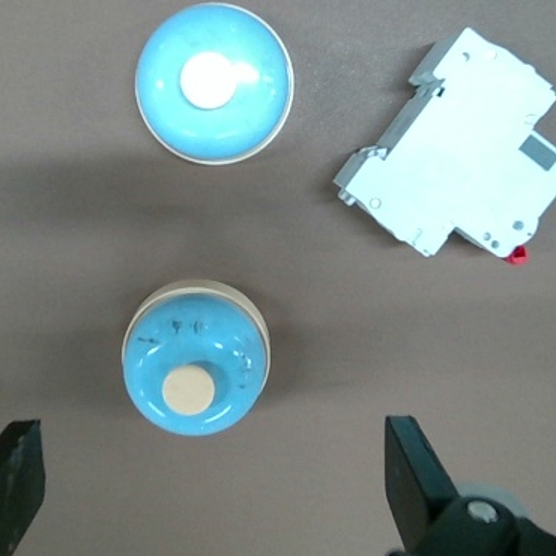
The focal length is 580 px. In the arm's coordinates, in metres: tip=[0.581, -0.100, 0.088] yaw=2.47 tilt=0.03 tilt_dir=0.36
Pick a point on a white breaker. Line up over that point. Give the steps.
White breaker: pixel (459, 143)
Where the gripper would land: (223, 351)
Gap right in the picture: about 0.087 m
Gap up in the picture: about 0.077 m
Picture right, in the arm's axes = (cos(yaw), sin(yaw)) = (cos(2.47), sin(2.47)) = (-0.783, 0.622)
Picture up, in the arm's axes = (-sin(yaw), cos(yaw)) = (-0.622, -0.783)
Move = gap right * picture right + gap up * picture up = 0.087 * (-0.783, 0.622) + 0.077 * (-0.622, -0.783) = (-0.116, -0.006) m
Goal = tip + move = (0.581, -0.100) + (-0.116, -0.006) = (0.465, -0.106) m
Distance to move = sqrt((-0.116)^2 + (-0.006)^2) = 0.116 m
Lined up already (within 0.02 m)? 0.116 >= 0.02, so no
